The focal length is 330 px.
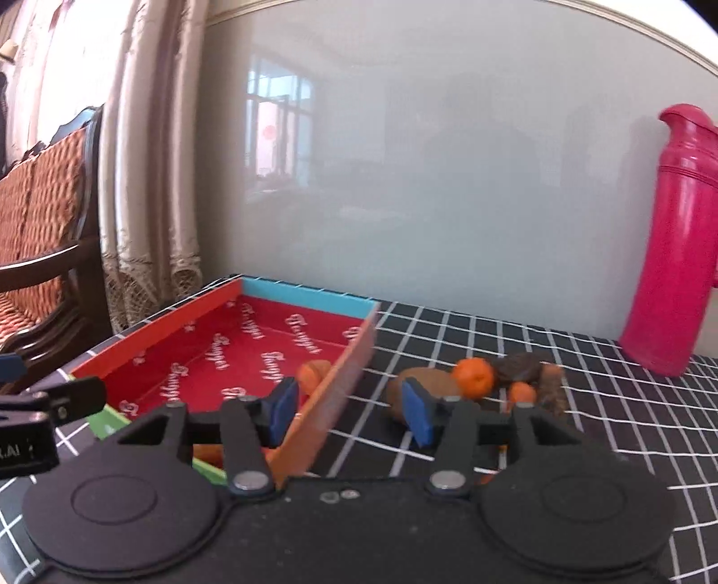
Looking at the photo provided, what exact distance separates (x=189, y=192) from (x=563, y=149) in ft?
2.026

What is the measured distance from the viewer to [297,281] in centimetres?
58.4

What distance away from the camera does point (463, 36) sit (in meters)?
0.357

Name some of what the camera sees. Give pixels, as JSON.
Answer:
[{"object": "orange fruit", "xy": [313, 376]}, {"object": "pink thermos jug", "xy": [673, 252]}, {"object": "brown kiwi", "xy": [433, 381]}]

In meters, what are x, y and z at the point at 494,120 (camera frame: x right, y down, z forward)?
(0.204, -0.265, 0.393)

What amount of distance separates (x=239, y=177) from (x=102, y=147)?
0.935ft

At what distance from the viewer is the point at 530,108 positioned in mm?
367

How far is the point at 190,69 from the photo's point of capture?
0.431 meters

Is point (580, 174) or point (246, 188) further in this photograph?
point (246, 188)

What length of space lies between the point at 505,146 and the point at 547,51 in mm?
184

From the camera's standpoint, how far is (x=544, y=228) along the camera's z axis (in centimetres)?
41.8

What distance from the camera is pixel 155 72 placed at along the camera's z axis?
0.411 m

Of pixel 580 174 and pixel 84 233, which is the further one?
pixel 84 233

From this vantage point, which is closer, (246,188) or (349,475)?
(349,475)

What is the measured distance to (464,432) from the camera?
7.3 centimetres

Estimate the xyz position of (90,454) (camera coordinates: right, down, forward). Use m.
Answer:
(-0.057, 0.033, 0.051)

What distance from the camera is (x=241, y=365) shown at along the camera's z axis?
308mm

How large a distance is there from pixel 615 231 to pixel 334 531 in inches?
21.19
